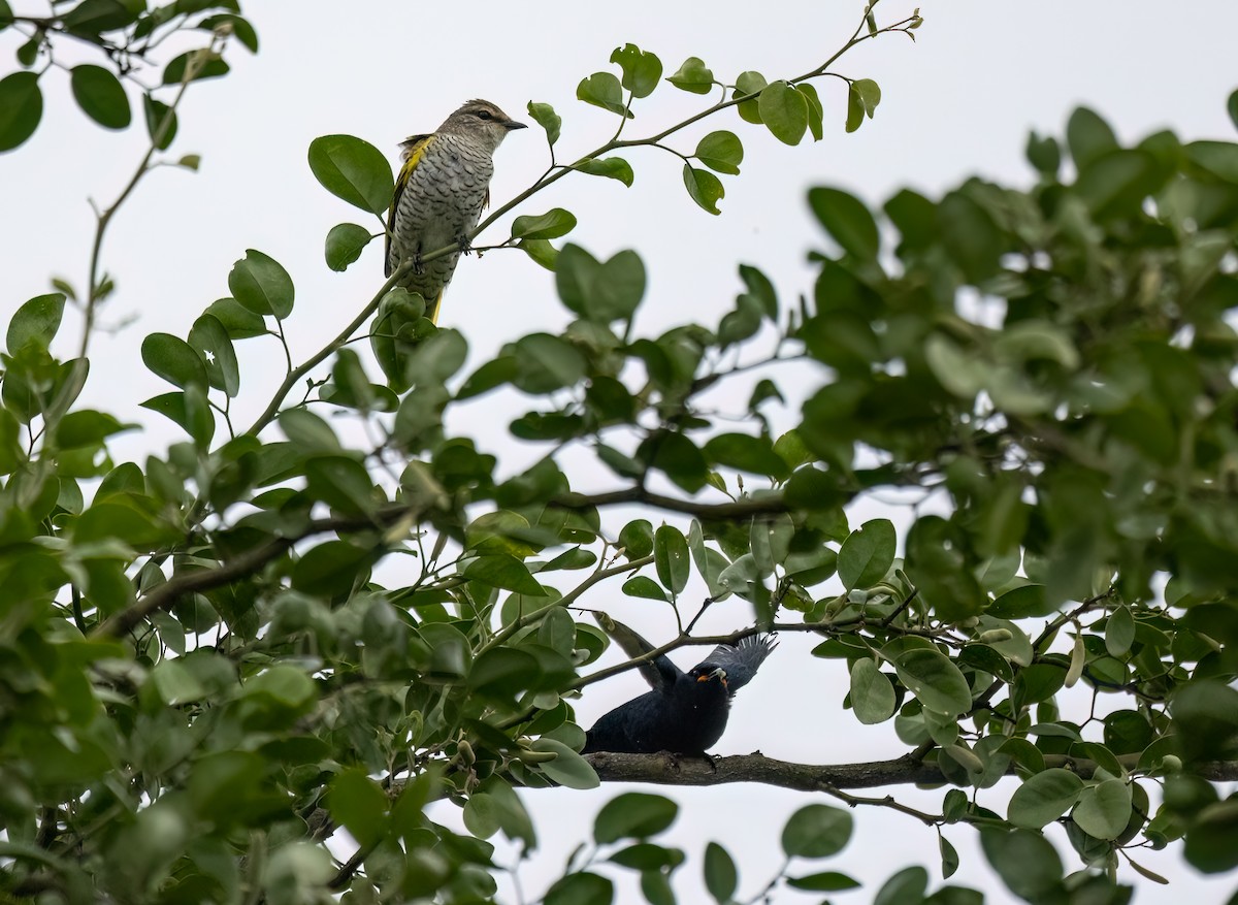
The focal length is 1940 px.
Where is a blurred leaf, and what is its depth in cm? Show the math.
Pixel: (632, 817)
Endpoints: (593, 828), (677, 806)
Apparent size = sqrt((677 - 593)^2 + (828 - 806)^2) = 87 px
Physical size ≈ 6.0 cm
Depth = focal length * physical size / apparent size = 1940 * 6.0 / 87 = 133.8 cm
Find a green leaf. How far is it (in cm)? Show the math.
Pixel: (599, 284)
Endpoints: (555, 273), (644, 293)
Apparent size = sqrt((644 - 555)^2 + (293 - 273)^2) = 91 px
Physical size ≈ 6.1 cm
Depth = focal length * physical size / apparent size = 1940 * 6.1 / 91 = 130.0 cm
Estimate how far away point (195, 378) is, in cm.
163.9
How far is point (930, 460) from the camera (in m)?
1.217
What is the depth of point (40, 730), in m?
1.222
